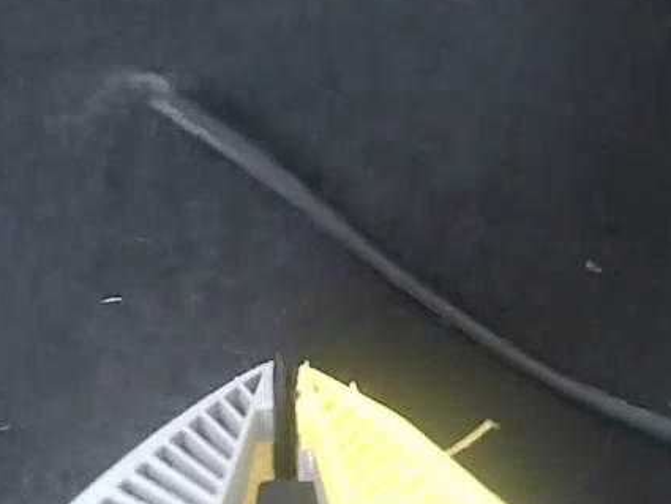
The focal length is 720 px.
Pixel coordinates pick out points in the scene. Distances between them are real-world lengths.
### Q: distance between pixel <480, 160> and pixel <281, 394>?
5.9 centimetres.

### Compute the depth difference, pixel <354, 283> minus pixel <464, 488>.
4.9 centimetres.

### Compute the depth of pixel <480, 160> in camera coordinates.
14.0 centimetres.

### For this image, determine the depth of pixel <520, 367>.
14.2 centimetres.

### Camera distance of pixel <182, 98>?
13.9 centimetres.

